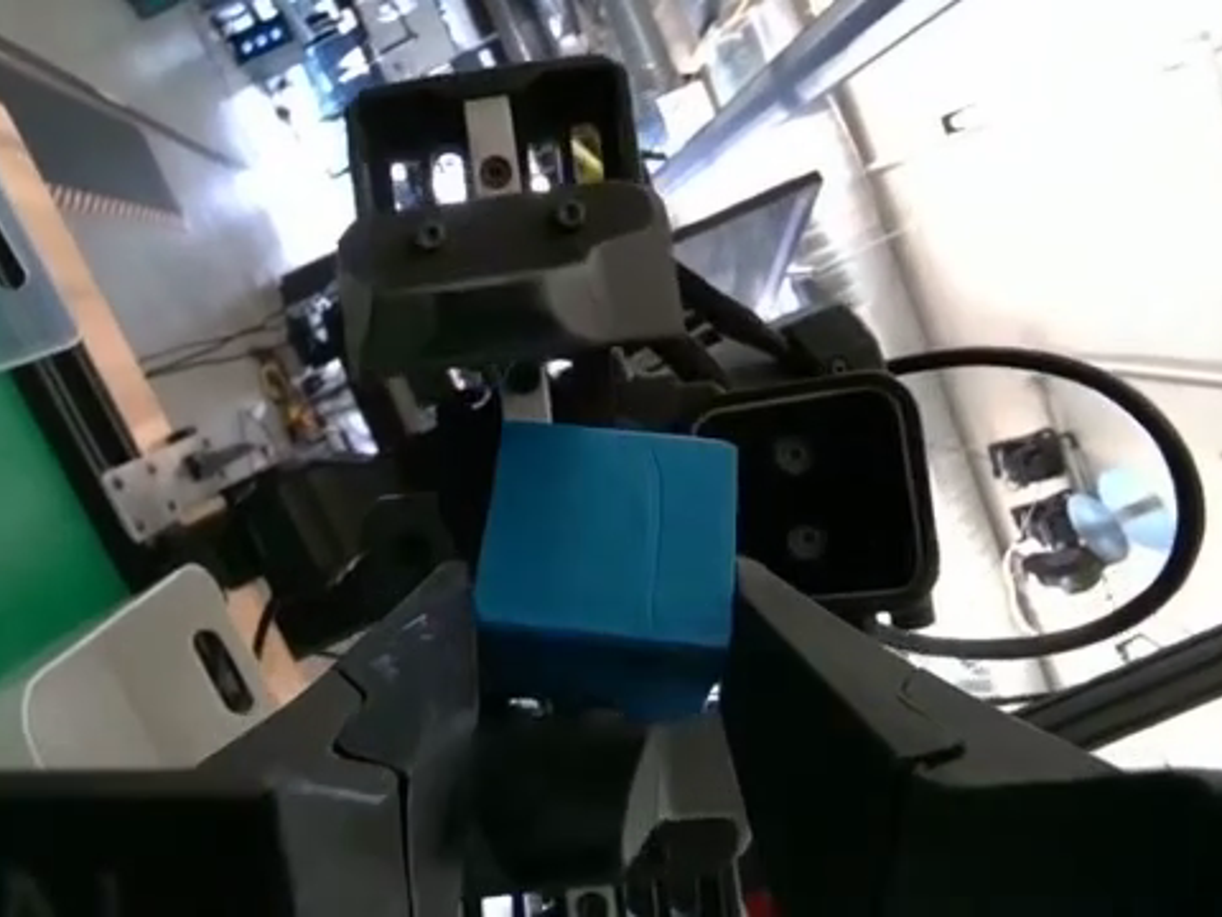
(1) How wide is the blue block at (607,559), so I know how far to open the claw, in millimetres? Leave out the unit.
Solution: 30
